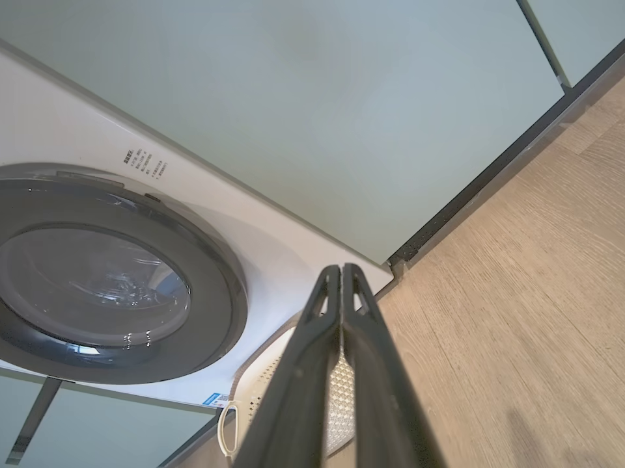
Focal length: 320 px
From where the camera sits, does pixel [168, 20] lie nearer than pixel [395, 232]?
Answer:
yes
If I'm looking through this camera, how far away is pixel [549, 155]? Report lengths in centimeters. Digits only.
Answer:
52.1
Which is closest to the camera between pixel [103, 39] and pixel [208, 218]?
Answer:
pixel [103, 39]
